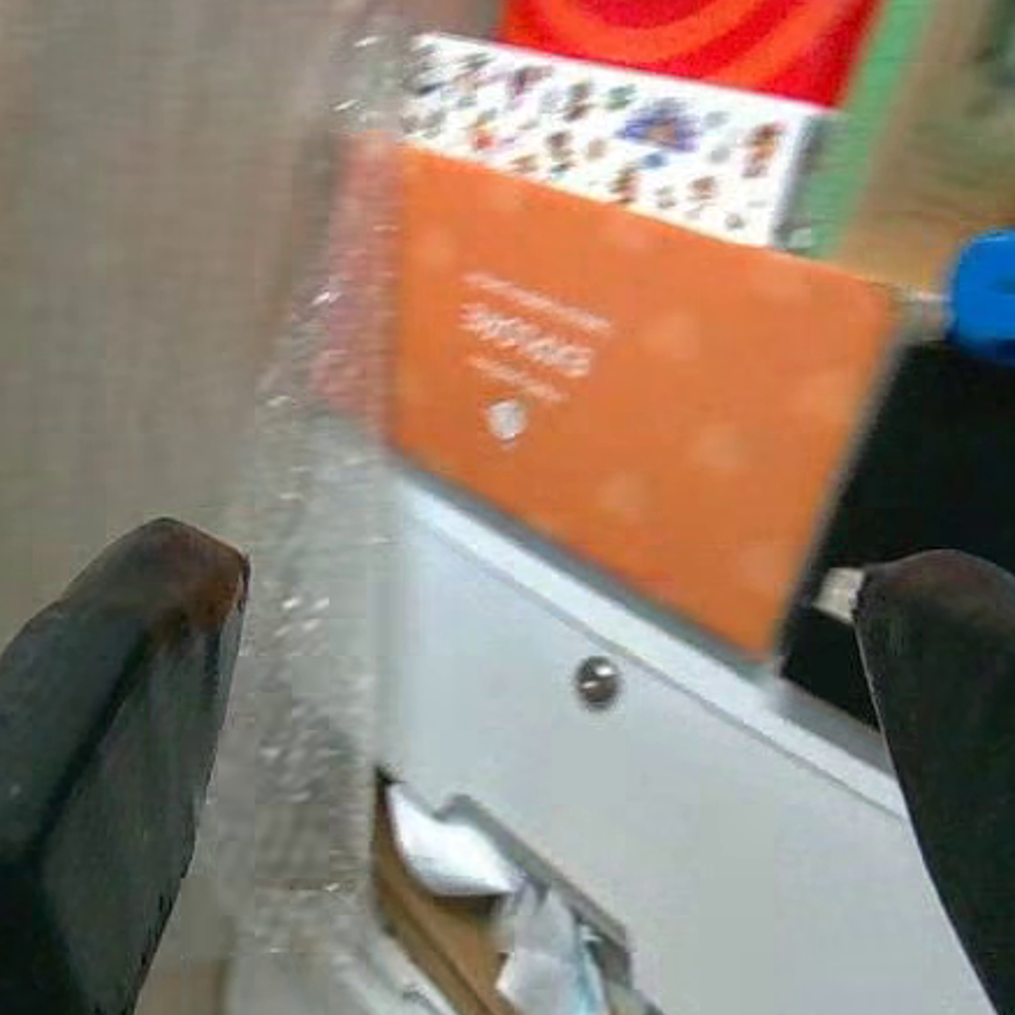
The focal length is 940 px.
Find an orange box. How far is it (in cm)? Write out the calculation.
Position in the image: (650, 388)
Endpoints: (536, 529), (659, 224)
Apparent size = √((659 - 536)² + (529 - 224)²) = 329 px
Real size ≈ 13.1 cm
Depth = focal length · real size / apparent size = 940 · 13.1 / 329 = 37.4 cm
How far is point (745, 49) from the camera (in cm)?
36.0
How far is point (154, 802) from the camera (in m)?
0.076
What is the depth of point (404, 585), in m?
0.460
